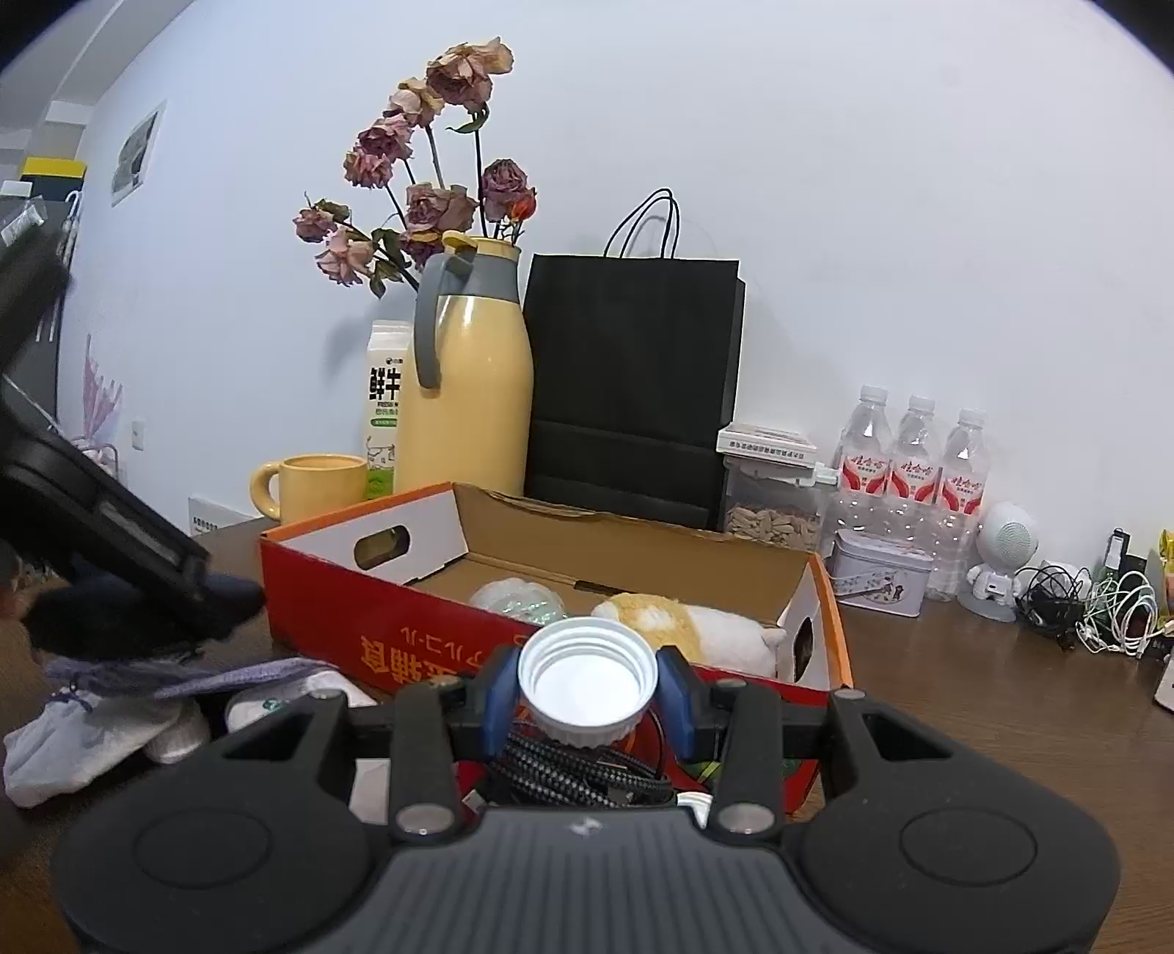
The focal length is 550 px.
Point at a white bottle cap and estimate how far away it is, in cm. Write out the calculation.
Position in the image: (587, 678)
Edges: (588, 616), (588, 747)
Apparent span = 747 - 616 = 131 px
Actual span ≈ 3.3 cm
Depth = focal length · actual span / apparent span = 550 · 3.3 / 131 = 13.9 cm
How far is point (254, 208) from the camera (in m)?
0.867
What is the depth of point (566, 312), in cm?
59.2
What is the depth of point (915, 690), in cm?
34.1
